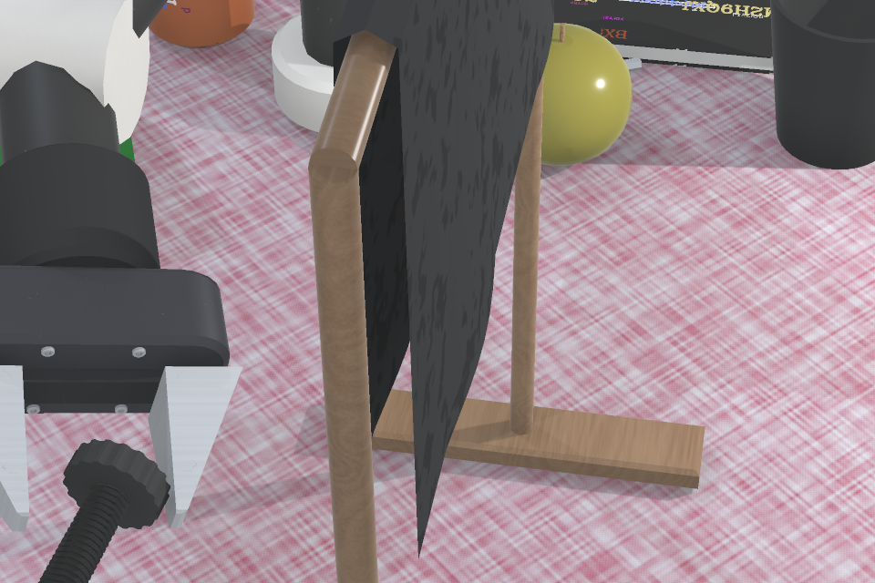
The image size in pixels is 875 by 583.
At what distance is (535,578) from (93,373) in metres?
0.213

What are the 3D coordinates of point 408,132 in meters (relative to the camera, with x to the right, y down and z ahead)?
(-0.006, -0.035, 0.461)

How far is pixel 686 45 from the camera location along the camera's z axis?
44.20 inches

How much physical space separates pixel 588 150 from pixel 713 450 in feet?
0.614

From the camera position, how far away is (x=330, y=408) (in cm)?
46.1

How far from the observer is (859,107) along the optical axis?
1.029m

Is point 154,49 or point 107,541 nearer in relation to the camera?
point 107,541

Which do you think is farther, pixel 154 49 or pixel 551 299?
pixel 154 49

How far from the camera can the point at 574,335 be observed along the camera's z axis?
979 mm

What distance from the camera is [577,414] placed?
926mm

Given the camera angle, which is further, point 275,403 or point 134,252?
point 275,403

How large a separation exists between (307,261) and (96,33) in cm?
20.7

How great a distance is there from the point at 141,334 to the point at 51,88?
0.411ft

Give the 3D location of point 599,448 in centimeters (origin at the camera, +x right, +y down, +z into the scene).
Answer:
(7.1, 6.9, 91.1)

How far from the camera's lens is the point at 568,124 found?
1.025 metres

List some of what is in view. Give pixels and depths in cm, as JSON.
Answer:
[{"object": "bolt", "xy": [105, 505], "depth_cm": 75.3}]

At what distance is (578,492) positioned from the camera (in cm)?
90.9

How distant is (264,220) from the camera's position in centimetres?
104.0
